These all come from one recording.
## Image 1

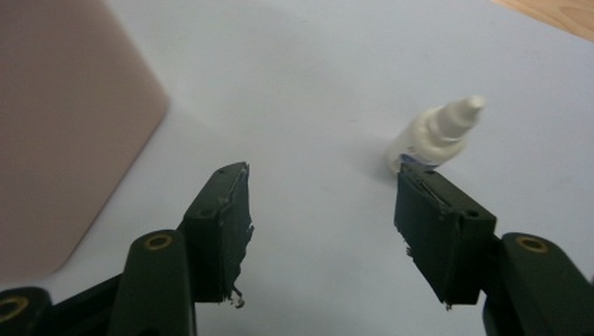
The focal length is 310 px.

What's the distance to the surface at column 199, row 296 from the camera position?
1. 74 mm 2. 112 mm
1
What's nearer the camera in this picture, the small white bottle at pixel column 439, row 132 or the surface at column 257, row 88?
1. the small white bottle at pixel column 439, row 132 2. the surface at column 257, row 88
1
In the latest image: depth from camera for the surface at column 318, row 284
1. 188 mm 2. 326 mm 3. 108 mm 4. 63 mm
1
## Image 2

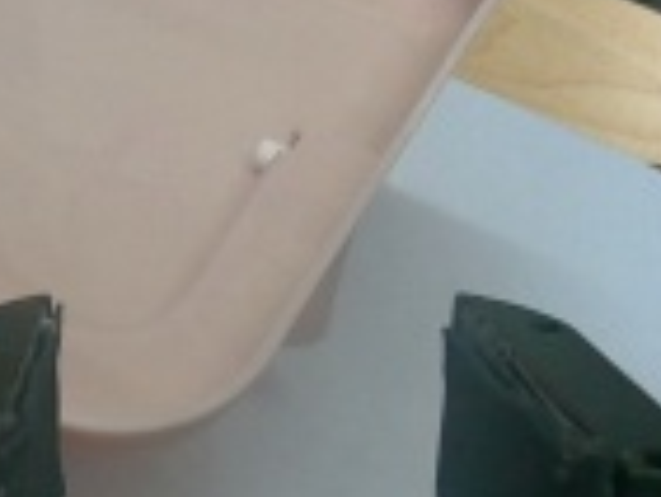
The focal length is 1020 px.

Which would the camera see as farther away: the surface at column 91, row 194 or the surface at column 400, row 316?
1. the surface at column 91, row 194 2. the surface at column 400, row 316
2
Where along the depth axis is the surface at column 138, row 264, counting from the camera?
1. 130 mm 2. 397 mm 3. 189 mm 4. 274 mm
3
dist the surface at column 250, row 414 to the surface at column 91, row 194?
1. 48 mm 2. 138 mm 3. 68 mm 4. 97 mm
4
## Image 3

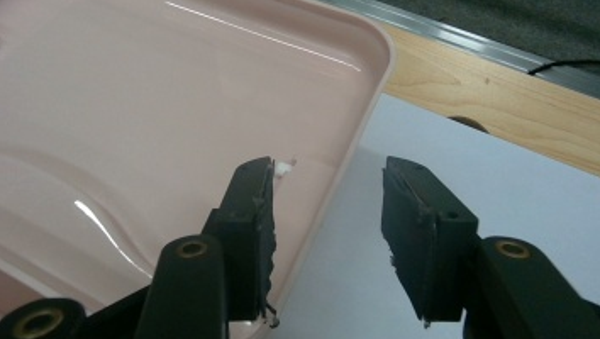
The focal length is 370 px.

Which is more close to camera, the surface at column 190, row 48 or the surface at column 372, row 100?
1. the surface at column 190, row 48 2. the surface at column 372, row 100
2
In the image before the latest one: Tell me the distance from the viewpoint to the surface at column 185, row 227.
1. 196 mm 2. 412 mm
1
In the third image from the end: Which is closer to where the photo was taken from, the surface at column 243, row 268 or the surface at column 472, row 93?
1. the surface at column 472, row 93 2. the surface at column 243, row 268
2
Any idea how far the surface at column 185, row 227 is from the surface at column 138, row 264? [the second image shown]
13 mm
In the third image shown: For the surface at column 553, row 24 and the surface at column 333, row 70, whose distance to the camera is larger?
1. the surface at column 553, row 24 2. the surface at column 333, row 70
1
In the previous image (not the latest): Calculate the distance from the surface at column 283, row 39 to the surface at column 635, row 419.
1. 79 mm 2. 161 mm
2
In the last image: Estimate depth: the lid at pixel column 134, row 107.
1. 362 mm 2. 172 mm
2
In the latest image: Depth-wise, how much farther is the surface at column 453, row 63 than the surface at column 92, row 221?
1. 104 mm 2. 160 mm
2
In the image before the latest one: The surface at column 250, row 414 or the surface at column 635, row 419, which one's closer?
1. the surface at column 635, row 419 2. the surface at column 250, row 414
1
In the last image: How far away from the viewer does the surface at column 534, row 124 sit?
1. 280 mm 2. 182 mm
1
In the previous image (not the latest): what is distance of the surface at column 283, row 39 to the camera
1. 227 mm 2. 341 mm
1
